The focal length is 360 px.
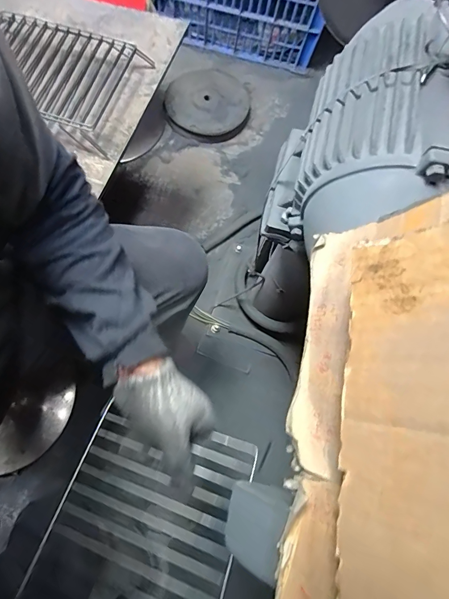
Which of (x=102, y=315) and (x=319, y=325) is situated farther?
(x=102, y=315)

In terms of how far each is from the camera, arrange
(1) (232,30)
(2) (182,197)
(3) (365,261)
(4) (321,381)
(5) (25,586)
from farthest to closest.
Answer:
(1) (232,30) > (2) (182,197) > (5) (25,586) > (4) (321,381) > (3) (365,261)

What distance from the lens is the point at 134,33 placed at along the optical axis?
65.3 centimetres

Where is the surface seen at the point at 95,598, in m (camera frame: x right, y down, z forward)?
(-0.121, 0.277, 0.324)

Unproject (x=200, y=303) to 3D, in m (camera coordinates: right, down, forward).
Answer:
(-0.074, 0.011, 1.018)

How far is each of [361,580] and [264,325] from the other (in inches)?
30.32

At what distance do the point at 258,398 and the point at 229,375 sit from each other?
0.092 m

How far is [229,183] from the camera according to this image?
1.151 metres

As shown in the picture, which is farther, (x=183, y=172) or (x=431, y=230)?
(x=183, y=172)

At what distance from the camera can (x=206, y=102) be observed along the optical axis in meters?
1.199

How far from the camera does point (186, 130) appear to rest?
1.161 meters

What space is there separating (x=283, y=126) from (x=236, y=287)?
25.48 inches

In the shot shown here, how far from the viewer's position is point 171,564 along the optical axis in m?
0.347

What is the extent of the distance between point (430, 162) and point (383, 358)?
0.770ft

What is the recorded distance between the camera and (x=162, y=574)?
13.48 inches

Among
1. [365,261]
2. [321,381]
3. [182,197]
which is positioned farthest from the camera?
[182,197]

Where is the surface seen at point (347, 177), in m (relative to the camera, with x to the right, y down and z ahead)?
(0.124, -0.126, 0.385)

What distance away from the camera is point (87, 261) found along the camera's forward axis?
1.213ft

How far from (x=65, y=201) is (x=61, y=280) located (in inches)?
3.30

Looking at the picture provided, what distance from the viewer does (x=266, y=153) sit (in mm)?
1191

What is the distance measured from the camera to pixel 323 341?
280 millimetres

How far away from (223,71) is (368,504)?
1.413m

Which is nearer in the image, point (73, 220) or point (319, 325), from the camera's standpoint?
point (319, 325)
